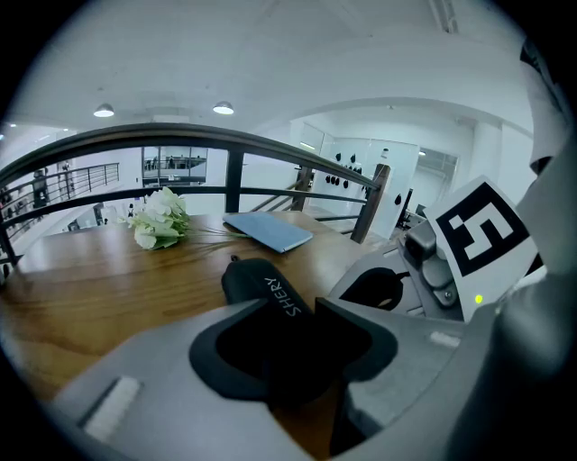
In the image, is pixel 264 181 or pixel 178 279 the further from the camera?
pixel 264 181

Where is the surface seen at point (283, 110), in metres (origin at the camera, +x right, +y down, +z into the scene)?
(-0.165, -2.825, 2.502)

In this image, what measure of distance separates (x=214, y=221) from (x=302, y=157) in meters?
0.523

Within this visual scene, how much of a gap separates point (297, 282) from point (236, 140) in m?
0.523

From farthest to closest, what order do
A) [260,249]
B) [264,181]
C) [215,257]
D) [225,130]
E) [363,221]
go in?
[264,181]
[363,221]
[225,130]
[260,249]
[215,257]

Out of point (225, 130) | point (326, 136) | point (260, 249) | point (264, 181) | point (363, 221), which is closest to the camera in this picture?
point (260, 249)

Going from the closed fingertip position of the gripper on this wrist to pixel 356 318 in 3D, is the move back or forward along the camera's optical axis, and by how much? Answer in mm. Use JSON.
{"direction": "back", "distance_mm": 47}

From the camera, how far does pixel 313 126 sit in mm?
3149

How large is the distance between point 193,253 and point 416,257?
306mm

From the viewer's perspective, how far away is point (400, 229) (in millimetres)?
3945

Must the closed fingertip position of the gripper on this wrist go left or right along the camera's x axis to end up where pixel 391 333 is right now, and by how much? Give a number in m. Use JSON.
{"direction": "right", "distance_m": 0.036}

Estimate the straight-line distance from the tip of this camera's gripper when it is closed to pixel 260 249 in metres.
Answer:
0.177

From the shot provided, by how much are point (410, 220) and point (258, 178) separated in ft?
15.960

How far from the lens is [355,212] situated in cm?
352.0

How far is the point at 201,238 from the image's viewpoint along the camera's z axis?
10.32 inches

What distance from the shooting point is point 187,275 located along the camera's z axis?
170mm

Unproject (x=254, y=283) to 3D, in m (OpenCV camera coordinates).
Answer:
(-0.029, 0.041, 0.104)

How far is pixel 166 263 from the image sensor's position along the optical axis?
0.175 m

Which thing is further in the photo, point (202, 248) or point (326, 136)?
point (326, 136)

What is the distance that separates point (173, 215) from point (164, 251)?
0.070 meters

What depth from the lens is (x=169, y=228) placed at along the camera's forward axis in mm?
196

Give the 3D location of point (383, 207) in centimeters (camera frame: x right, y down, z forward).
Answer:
(235.9, -64.3, 304.4)

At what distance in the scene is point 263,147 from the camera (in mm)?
500

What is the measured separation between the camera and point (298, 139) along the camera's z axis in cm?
306.2

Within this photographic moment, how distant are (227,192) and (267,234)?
0.349m

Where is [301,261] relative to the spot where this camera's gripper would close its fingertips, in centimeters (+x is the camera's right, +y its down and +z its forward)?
(1.3, 0.4, 15.5)

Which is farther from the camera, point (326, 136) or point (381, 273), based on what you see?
point (326, 136)
